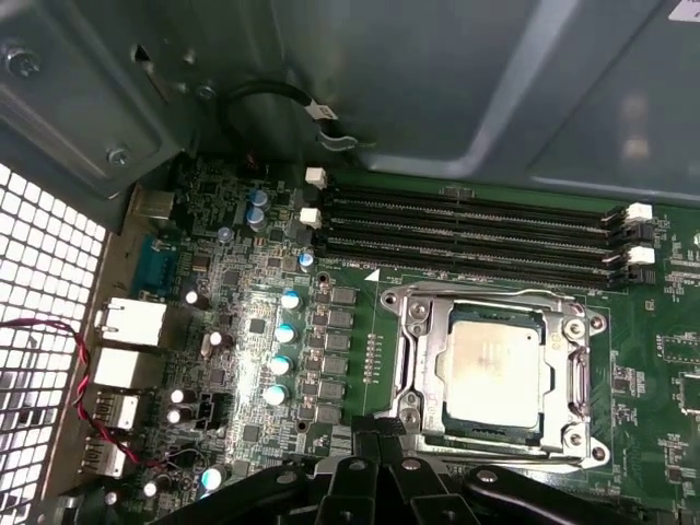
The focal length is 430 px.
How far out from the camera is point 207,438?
186 mm

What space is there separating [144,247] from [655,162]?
22.6cm

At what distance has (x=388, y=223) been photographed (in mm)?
208

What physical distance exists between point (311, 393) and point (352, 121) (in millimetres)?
119

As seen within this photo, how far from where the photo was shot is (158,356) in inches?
7.27

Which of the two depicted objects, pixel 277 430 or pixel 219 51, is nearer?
pixel 219 51

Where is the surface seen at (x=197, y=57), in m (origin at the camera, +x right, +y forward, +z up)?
(-0.054, 0.151, 0.074)

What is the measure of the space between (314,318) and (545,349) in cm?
10.2

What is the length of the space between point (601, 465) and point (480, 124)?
0.152m

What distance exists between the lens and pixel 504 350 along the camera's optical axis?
0.186 m

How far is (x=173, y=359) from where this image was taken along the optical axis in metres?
0.194

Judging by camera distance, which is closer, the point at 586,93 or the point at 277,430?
the point at 586,93

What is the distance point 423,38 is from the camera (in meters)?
0.138

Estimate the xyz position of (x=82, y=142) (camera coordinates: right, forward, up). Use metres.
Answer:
(-0.083, 0.133, 0.039)

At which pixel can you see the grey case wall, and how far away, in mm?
(438, 77), 153 mm

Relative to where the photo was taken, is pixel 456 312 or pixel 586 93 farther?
pixel 456 312

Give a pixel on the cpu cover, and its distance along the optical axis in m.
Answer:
[574, 383], 0.184 m

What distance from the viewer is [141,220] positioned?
7.42 inches

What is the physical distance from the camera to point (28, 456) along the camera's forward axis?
143 millimetres
